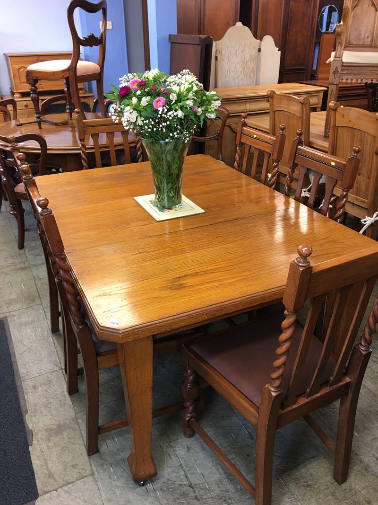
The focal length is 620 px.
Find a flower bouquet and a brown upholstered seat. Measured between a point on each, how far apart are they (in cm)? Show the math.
Flower bouquet: at (164, 122), depth ≈ 222.1 cm
Brown upholstered seat: at (256, 354), depth ≈ 206.9 cm
Difference across the image ≈ 86.1 cm
Depth difference = 222.1 - 206.9 = 15.2 cm
Total distance = √(difference across the image² + depth difference²) = √(86.1² + 15.2²) = 87.4 cm
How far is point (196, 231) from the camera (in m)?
2.29
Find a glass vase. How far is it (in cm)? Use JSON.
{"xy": [167, 170], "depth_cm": 234.2}
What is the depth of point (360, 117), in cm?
297.2
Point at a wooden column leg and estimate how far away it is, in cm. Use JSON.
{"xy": [138, 404], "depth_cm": 201.1}
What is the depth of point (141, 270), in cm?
203.8
